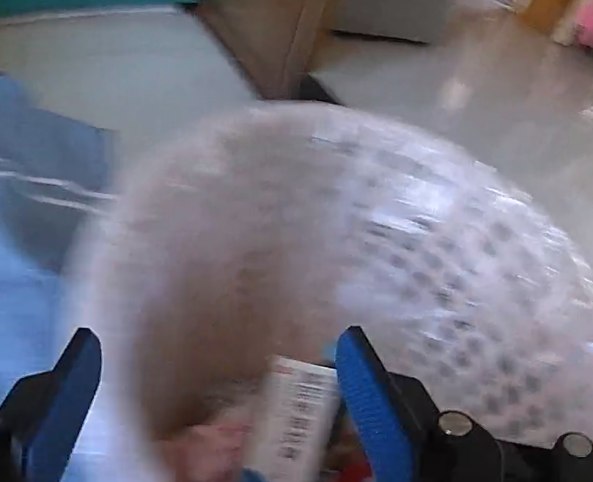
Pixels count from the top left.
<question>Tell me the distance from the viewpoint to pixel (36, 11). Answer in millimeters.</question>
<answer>1098mm</answer>
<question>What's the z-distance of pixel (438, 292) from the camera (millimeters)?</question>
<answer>304mm</answer>
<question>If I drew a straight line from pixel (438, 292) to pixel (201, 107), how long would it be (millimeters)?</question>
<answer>898mm</answer>
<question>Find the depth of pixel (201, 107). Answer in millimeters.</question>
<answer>1056mm</answer>
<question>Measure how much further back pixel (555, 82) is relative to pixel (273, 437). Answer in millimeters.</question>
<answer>2074mm</answer>
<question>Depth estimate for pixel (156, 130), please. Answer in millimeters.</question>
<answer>958mm</answer>
